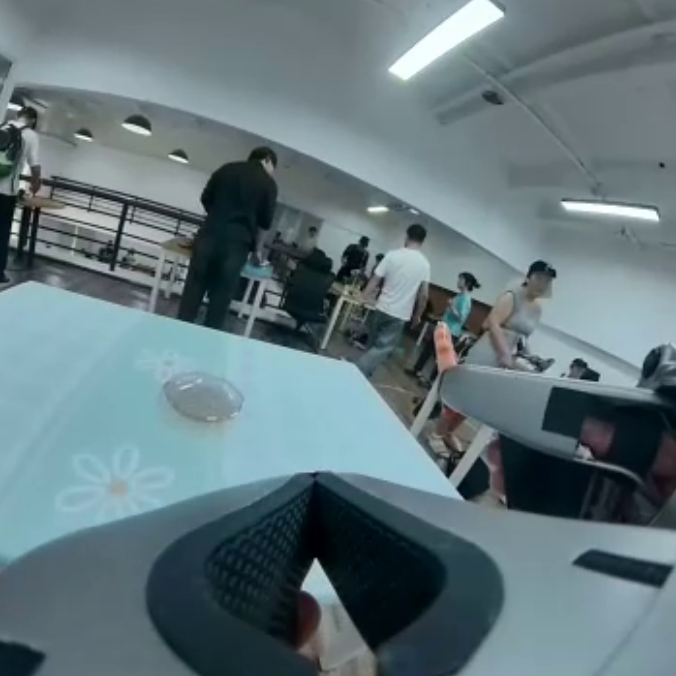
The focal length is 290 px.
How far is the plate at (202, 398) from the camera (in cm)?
57.2
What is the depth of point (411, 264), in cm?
270.7
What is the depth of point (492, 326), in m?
1.876
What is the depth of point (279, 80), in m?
2.565
